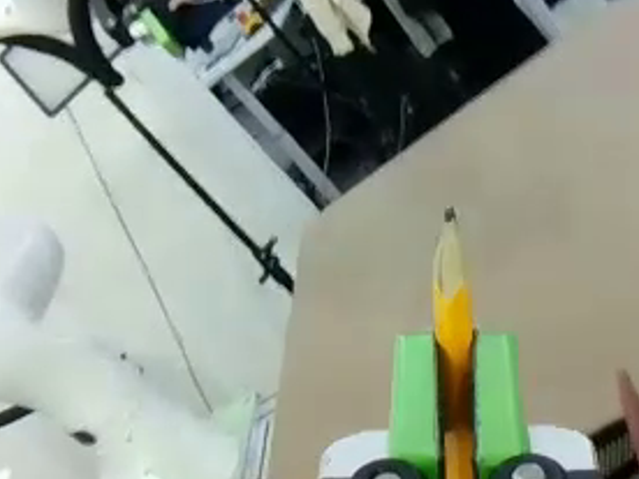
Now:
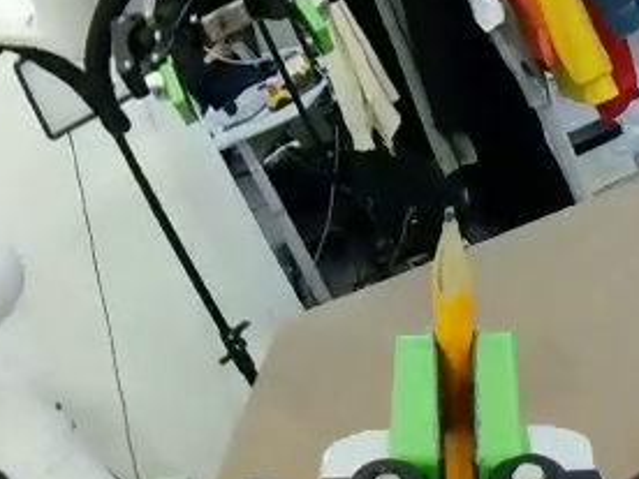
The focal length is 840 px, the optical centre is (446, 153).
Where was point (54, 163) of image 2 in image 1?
[59, 136]
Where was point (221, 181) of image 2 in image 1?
[218, 117]
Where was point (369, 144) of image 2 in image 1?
[347, 47]
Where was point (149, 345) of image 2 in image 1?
[188, 287]
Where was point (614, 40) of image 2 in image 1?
out of view
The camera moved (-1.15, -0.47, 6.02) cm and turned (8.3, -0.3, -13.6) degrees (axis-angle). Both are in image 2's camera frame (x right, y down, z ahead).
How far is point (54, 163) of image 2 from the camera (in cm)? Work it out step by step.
Match in image 1: (59, 136)
Lens distortion: too large to triangulate
Depth ≈ 178.7 cm
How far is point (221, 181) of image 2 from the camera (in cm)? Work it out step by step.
Match in image 1: (218, 117)
Lens distortion: too large to triangulate
Depth ≈ 238.8 cm
